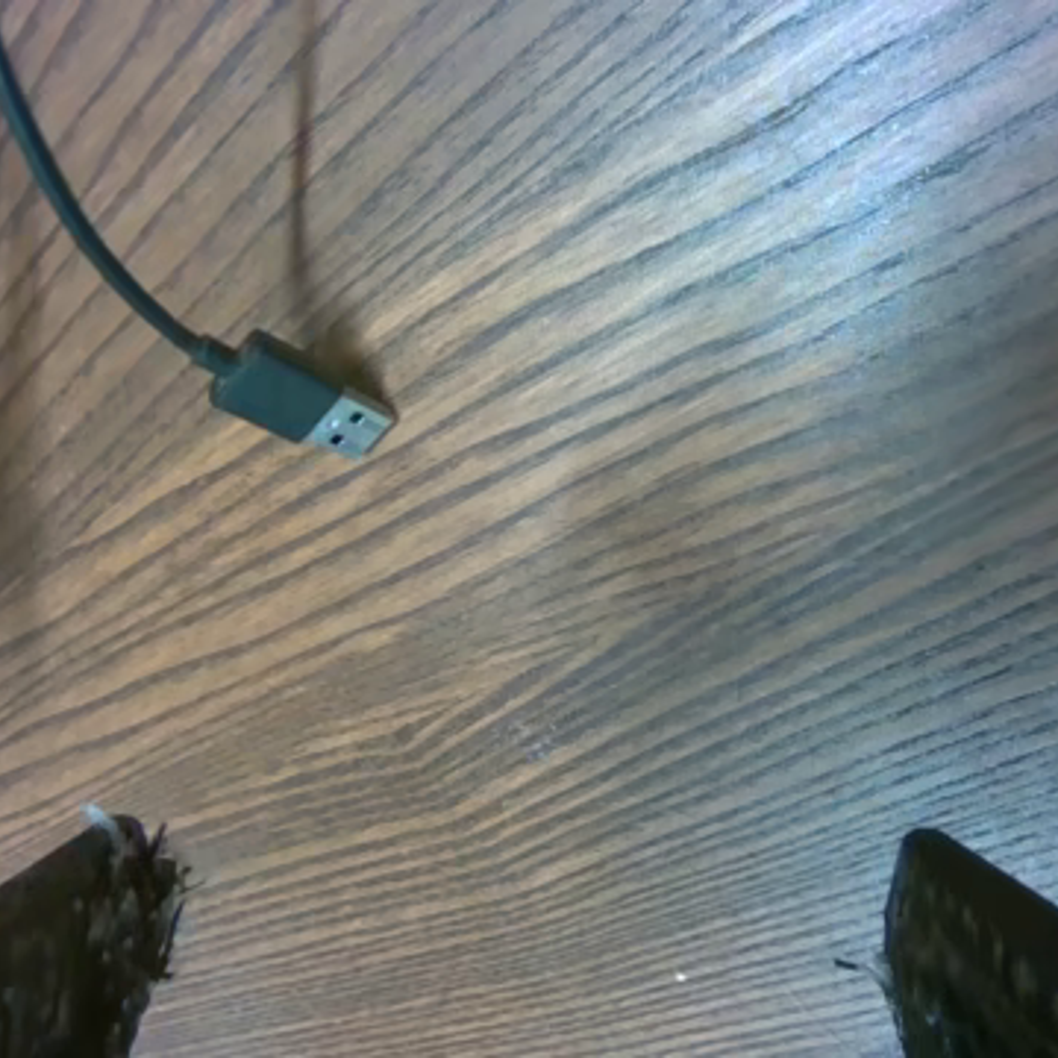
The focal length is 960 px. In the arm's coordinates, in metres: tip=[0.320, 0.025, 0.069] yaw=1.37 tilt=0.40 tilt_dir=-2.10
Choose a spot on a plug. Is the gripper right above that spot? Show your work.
Plug: pixel (318, 412)
Spot straight below the gripper: (711, 601)
Gap right in the image ≈ -0.070 m
Gap up in the image ≈ 0.030 m
Image right, in the arm's axes = (cos(yaw), sin(yaw)) = (cos(1.37), sin(1.37)) = (0.199, 0.980)
Image up, in the arm's axes = (-sin(yaw), cos(yaw)) = (-0.980, 0.199)
Move = gap right × image right + gap up × image up = -0.070 × (0.199, 0.980) + 0.030 × (-0.980, 0.199) = (-0.043, -0.063) m
Target = tip + move = (0.320, 0.025) + (-0.043, -0.063) = (0.277, -0.038) m
Distance to move = √((-0.043)² + (-0.063)²) = 0.076 m
Lined up (within 0.02 m)? 0.076 ≥ 0.02, so no
